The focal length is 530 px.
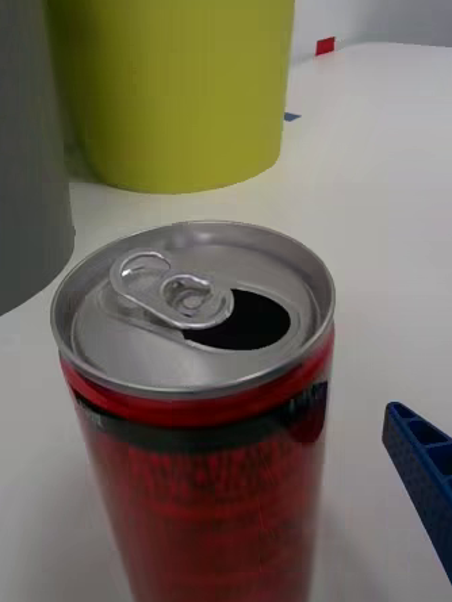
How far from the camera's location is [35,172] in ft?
0.838

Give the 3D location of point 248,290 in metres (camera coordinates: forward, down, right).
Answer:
(0.103, -0.002, 0.004)

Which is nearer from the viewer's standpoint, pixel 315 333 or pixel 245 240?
pixel 315 333

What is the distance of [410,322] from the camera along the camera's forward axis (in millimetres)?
248

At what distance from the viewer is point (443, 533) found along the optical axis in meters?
0.112

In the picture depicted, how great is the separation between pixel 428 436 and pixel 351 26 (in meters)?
0.703

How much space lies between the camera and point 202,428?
83mm

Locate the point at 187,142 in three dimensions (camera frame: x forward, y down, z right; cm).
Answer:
(35.3, -10.7, -2.6)

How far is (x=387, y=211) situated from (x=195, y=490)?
0.281 m

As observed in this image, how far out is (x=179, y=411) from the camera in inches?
3.21

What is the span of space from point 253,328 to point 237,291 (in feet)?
0.036

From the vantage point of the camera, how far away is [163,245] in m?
0.114

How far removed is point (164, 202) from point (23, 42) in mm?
157

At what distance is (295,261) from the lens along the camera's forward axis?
11.0 centimetres

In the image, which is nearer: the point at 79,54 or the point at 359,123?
the point at 79,54

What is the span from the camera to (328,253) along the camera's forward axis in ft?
0.987

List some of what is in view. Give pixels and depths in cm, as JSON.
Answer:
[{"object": "can", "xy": [202, 444], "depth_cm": 8.5}]

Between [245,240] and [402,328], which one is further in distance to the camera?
[402,328]
